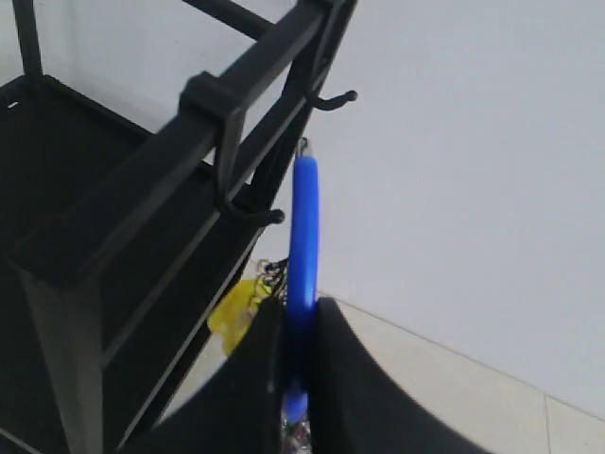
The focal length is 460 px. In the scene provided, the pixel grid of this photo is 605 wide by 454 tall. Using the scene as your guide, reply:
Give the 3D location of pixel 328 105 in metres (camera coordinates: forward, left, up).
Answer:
(0.233, -0.014, 0.051)

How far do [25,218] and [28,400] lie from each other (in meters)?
0.125

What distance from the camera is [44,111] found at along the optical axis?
383mm

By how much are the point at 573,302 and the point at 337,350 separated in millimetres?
451

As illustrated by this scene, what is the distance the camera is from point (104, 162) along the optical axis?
14.49 inches

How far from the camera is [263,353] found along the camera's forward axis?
3.43 inches

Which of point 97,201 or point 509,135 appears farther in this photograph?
point 509,135

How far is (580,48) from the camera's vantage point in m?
0.297

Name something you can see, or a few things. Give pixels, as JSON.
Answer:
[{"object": "yellow tag", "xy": [234, 317]}]

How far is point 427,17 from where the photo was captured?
31.1 centimetres

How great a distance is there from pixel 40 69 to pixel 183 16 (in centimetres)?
13.9

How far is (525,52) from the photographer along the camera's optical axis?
12.13 inches

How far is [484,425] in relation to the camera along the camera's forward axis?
51.8 centimetres

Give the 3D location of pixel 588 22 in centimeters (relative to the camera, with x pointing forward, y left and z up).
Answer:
(28.6, -17.5, 11.3)

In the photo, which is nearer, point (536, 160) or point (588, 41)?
point (588, 41)

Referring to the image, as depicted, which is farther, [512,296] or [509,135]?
[512,296]

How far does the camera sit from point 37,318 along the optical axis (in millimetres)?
107

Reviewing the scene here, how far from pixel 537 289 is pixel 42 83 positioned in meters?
0.488
